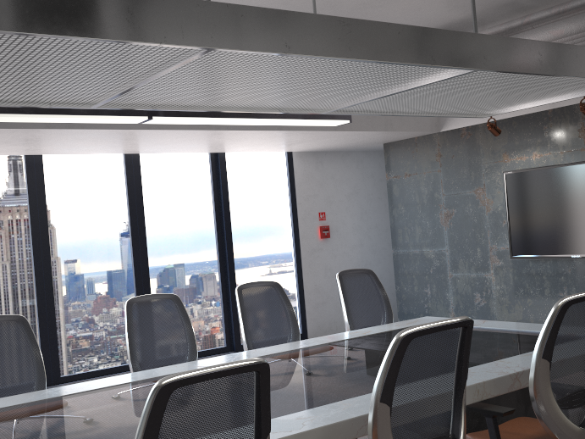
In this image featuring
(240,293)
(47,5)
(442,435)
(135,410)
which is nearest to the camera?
(47,5)

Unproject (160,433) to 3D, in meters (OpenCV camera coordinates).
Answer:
(-0.39, 0.64, 2.23)

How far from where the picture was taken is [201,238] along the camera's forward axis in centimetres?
929

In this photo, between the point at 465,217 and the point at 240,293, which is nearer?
the point at 240,293

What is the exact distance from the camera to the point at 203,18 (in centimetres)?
302

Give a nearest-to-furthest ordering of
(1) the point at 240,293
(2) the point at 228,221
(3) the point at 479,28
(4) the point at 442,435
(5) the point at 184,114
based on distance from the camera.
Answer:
(4) the point at 442,435 < (1) the point at 240,293 < (5) the point at 184,114 < (3) the point at 479,28 < (2) the point at 228,221

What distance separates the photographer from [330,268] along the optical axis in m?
10.3

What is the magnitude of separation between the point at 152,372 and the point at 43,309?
4060 mm

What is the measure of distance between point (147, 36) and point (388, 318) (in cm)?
380

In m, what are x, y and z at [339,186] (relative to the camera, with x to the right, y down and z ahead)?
(0.65, -0.45, 10.50)

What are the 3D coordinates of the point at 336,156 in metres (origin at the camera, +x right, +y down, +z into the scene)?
(0.61, -0.88, 10.51)

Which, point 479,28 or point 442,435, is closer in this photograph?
point 442,435

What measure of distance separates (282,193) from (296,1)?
417cm

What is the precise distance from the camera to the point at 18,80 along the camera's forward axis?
11.1 feet

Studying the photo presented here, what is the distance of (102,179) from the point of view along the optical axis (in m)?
8.58

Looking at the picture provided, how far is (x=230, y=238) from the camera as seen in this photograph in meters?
9.44

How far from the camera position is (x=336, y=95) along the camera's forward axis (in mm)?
4525

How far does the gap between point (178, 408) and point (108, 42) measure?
57.4 inches

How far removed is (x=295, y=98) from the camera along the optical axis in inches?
178

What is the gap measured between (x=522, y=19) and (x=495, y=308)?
3.43m

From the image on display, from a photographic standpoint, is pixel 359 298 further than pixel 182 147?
No

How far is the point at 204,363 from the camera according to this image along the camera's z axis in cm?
465

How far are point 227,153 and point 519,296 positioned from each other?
391cm
